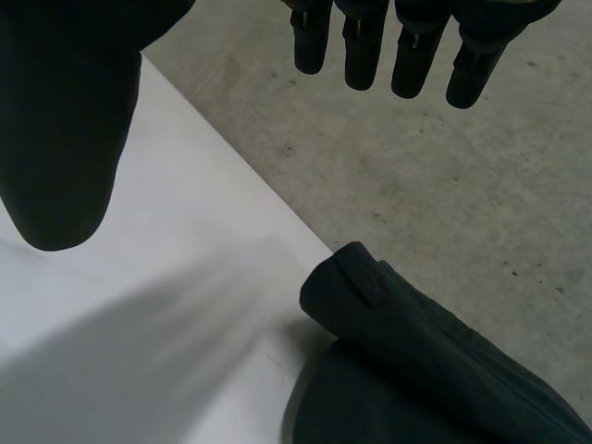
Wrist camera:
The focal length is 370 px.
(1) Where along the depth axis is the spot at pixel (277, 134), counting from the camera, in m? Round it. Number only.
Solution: 0.68
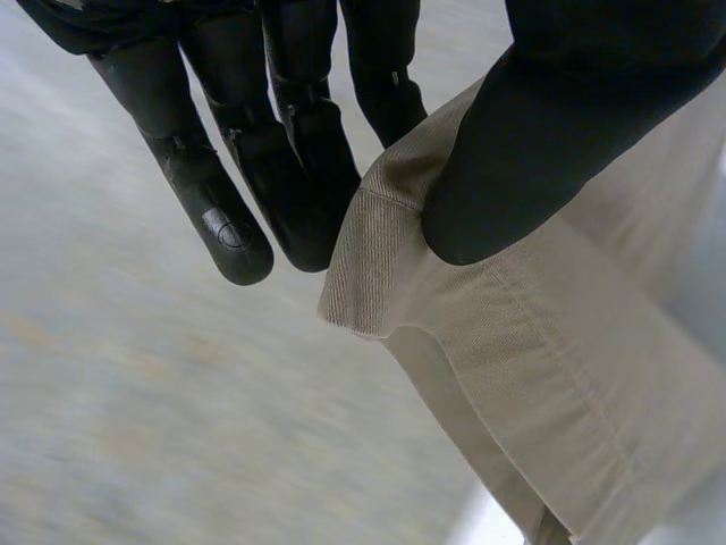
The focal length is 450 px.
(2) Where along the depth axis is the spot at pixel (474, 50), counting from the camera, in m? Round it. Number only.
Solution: 0.69
